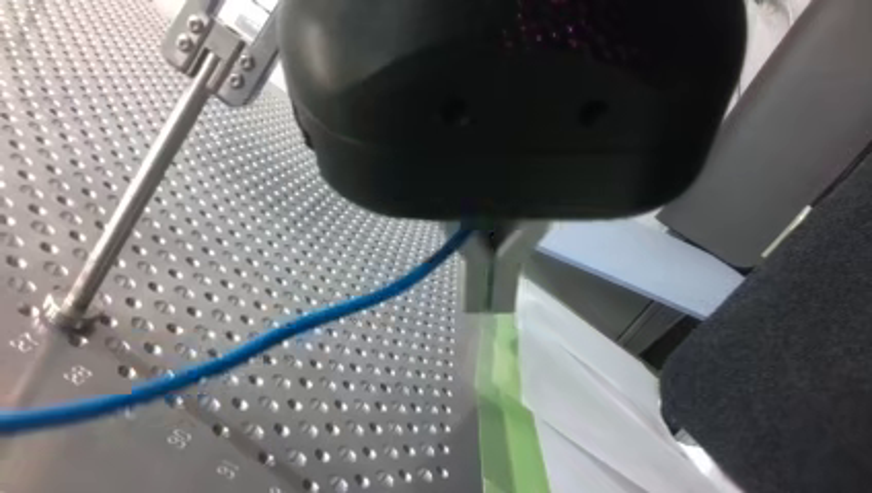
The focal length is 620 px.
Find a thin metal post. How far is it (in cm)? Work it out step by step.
Pixel: (64, 313)
Edges: (58, 323), (211, 53)
Apparent size = sqrt((211 - 58)**2 + (323 - 53)**2) = 310 px
Physical size ~ 11.3 cm
Distance from the camera = focal length * physical size / apparent size = 620 * 11.3 / 310 = 22.6 cm
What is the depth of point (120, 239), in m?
0.22
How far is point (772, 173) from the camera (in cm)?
117.8
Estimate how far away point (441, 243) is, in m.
0.69
